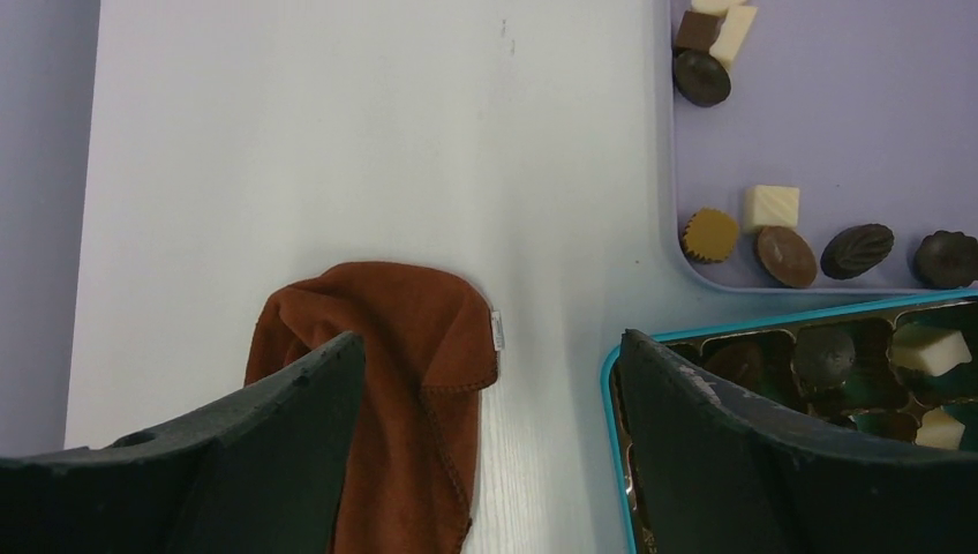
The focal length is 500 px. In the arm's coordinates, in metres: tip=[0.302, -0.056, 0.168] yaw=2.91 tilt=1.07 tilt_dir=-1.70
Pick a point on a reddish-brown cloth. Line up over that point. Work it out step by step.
Reddish-brown cloth: at (415, 311)
Where the gripper would land: (541, 355)
Offset right in the image: about -0.076 m
Offset up in the image: about 0.027 m
Image right, in the arm's axes = (cos(yaw), sin(yaw)) = (cos(2.91), sin(2.91)) = (-0.973, 0.230)
Image up, in the arm's axes = (-sin(yaw), cos(yaw)) = (-0.230, -0.973)
Move = offset right * image right + offset up * image up = -0.076 * (-0.973, 0.230) + 0.027 * (-0.230, -0.973) = (0.068, -0.044) m
New position = tip + move = (0.302, -0.056) + (0.068, -0.044) = (0.370, -0.100) m
Distance to move = sqrt(0.068^2 + (-0.044)^2) = 0.081 m
Already lined up (within 0.02 m)? 0.081 >= 0.02, so no
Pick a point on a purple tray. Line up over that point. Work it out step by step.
Purple tray: at (843, 121)
Where the gripper would land: (541, 355)
Offset right in the image: about 0.179 m
Offset up in the image: about 0.131 m
Image right, in the arm's axes = (cos(yaw), sin(yaw)) = (cos(2.91), sin(2.91)) = (-0.973, 0.230)
Image up, in the arm's axes = (-sin(yaw), cos(yaw)) = (-0.230, -0.973)
Move = offset right * image right + offset up * image up = 0.179 * (-0.973, 0.230) + 0.131 * (-0.230, -0.973) = (-0.204, -0.086) m
New position = tip + move = (0.302, -0.056) + (-0.204, -0.086) = (0.098, -0.142) m
Distance to move = sqrt((-0.204)^2 + (-0.086)^2) = 0.221 m
Already lined up (within 0.02 m)? 0.221 >= 0.02, so no
